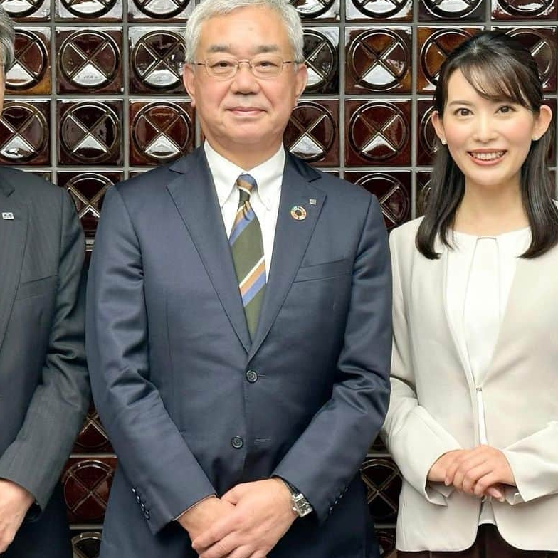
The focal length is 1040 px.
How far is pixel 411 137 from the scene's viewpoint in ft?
9.91

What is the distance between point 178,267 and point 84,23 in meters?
1.07

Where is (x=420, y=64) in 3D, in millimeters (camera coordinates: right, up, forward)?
(408, 620, 2998)

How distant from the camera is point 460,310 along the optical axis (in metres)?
2.27

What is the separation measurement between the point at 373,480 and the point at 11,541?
1.27m

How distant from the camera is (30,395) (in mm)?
2225

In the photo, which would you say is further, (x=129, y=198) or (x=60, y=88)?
(x=60, y=88)

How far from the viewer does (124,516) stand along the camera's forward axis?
222 cm

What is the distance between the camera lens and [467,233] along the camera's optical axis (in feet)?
7.70

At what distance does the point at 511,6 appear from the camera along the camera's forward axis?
2993 mm

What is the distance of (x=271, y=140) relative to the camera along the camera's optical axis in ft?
7.63

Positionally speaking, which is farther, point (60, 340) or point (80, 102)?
point (80, 102)

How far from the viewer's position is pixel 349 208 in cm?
233

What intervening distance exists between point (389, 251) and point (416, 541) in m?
0.64

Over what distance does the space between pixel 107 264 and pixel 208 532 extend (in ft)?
1.94

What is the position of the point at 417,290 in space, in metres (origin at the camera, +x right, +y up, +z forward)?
(0.31, -0.03, 2.33)

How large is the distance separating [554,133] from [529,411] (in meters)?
1.10

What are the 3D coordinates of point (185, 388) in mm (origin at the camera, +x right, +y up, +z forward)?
(-197, -232, 2187)

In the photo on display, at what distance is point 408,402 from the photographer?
236 cm

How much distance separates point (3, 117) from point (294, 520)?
1488 mm
